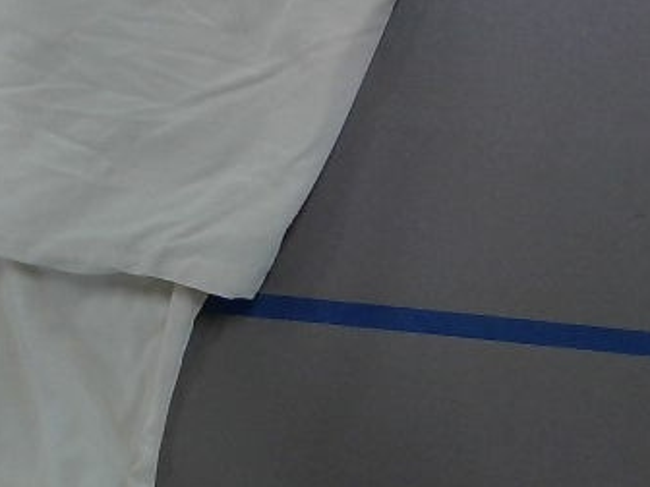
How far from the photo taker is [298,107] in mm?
367

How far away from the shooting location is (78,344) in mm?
371

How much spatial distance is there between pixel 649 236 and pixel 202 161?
7.31 inches

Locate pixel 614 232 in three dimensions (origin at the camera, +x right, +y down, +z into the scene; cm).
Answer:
(11.9, -0.4, 36.3)

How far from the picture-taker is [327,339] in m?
0.368

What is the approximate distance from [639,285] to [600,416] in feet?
0.183

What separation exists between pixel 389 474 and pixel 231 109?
0.533 feet

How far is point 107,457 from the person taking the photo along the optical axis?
1.205ft

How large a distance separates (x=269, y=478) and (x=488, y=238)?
0.433 feet

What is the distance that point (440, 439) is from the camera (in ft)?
1.194

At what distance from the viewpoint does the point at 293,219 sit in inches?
14.35

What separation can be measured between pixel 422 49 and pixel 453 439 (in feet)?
0.530

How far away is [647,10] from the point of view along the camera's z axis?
1.197ft

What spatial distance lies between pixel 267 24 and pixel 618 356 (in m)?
0.199

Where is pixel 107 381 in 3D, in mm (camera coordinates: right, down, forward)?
(-88, 56, 369)

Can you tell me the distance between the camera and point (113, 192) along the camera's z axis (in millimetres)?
370

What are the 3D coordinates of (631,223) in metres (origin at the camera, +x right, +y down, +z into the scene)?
(0.126, -0.008, 0.362)

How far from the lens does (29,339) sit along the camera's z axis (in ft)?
1.223
